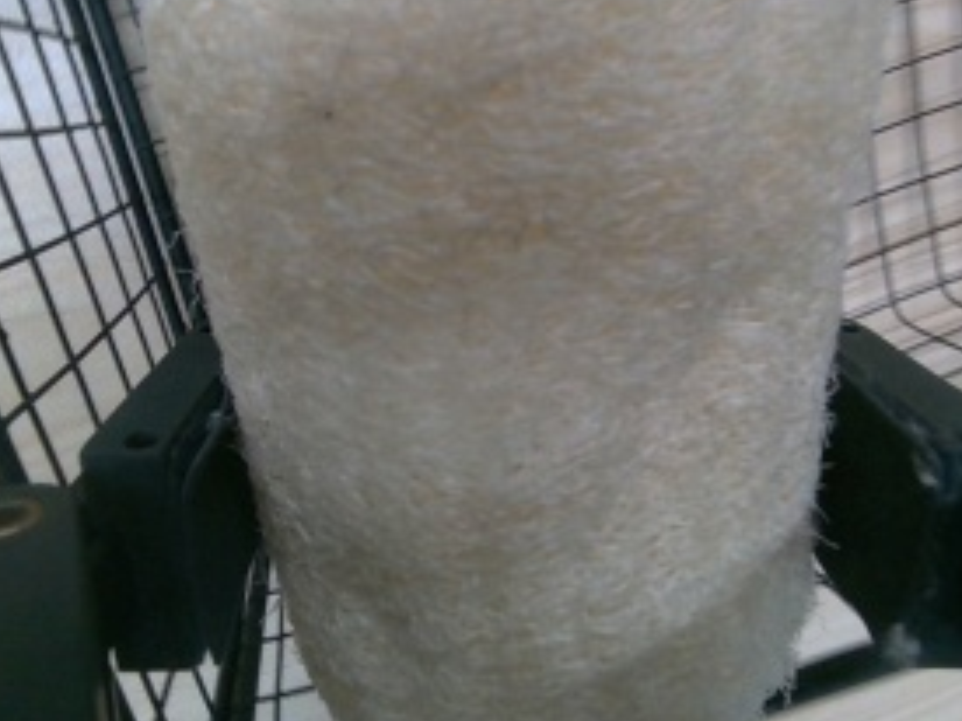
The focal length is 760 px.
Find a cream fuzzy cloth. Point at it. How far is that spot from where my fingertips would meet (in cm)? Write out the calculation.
Where the fingertips would meet: pixel (512, 358), depth ≈ 11.4 cm
Cream fuzzy cloth: pixel (515, 131), depth ≈ 5.0 cm
Forward = object depth - fingertip depth = 5.0 - 11.4 = -6.4 cm
Right of the fingertips ≈ -0.5 cm
Down from the fingertips ≈ -1.9 cm
Distance = sqrt(forward^2 + right^2 + down^2) = sqrt((-6.4)^2 + (-0.5)^2 + (-1.9)^2) = 6.7 cm
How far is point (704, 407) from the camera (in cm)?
6.1
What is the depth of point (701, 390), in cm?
6.0
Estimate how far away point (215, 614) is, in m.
0.074
